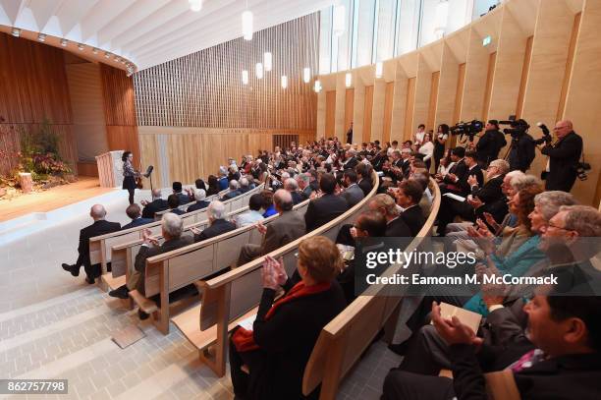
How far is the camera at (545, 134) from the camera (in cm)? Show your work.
Edges: (542, 122), (547, 143)
Real span ≈ 27.3 cm
Span in pixels = √((547 − 542)² + (143 − 122)²) = 22 px
Focal length ≈ 310 px
Distance from the camera = focal length × real span / span in pixels = 310 × 27.3 / 22 = 384.7 cm
